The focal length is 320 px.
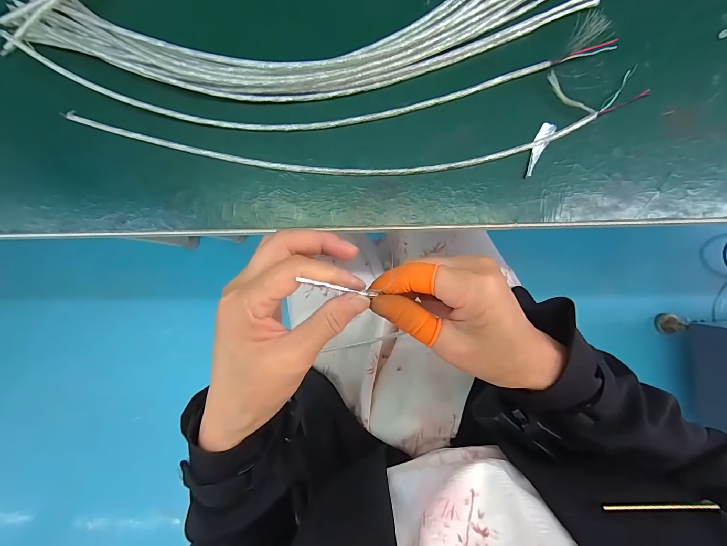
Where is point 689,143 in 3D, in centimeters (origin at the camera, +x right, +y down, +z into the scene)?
(25.1, -10.0, 24.7)

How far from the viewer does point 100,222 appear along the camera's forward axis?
0.881ft

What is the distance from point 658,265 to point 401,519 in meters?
1.236

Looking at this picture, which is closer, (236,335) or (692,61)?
(236,335)

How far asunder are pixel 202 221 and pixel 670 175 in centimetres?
37.6

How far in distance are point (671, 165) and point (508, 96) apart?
0.139 metres

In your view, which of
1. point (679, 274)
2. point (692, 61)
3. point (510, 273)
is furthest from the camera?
point (679, 274)

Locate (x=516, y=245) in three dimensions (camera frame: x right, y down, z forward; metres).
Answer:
(0.602, -0.106, 1.257)

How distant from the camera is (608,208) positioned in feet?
0.828

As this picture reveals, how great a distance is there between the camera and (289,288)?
7.15 inches

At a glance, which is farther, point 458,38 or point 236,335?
point 458,38

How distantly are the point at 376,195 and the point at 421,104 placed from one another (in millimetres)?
80

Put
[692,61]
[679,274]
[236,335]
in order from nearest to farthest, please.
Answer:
[236,335] < [692,61] < [679,274]

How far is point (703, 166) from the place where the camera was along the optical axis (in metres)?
0.250

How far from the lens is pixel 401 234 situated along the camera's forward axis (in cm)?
48.5

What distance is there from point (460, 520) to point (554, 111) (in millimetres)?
294

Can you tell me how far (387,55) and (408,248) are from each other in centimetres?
26.5

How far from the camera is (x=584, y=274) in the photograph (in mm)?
1134

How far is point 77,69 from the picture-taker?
10.16 inches

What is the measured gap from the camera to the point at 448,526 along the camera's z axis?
18.2 cm

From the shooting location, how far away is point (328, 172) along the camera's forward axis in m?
0.260

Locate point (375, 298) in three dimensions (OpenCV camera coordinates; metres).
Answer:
(0.007, 0.016, 0.203)

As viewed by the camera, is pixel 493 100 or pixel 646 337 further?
pixel 646 337
